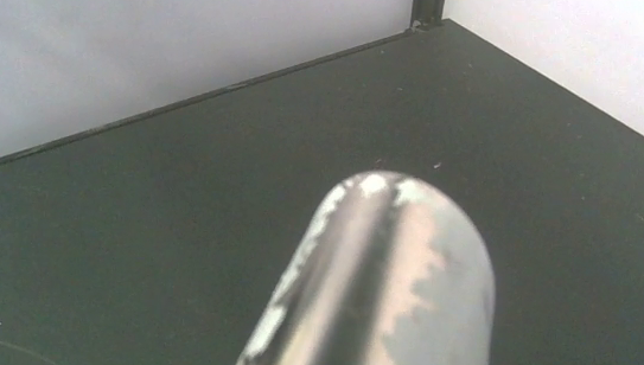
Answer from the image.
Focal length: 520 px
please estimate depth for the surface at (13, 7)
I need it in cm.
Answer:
Roughly 43.9 centimeters
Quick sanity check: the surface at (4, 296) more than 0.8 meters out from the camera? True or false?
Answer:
False
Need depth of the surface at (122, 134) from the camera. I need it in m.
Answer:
Roughly 0.456 meters
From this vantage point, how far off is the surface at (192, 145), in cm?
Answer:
Roughly 44.5 centimeters
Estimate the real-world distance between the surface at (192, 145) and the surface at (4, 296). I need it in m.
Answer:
Roughly 0.178 meters
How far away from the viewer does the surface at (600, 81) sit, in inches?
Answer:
Roughly 19.9 inches
